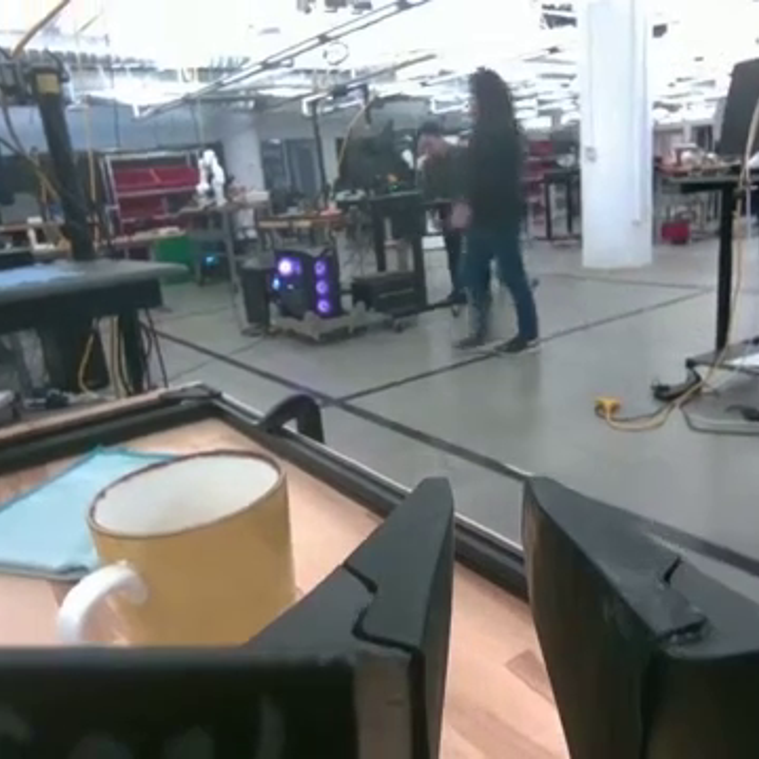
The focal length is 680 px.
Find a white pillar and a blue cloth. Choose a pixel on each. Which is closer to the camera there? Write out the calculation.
White pillar: pixel (616, 98), depth: about 486.9 cm
Blue cloth: pixel (26, 538), depth: about 54.0 cm
Comparison: 54.0 < 486.9
Closer: blue cloth
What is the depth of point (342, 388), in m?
3.621
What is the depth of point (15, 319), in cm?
100.3
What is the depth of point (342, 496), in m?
0.581
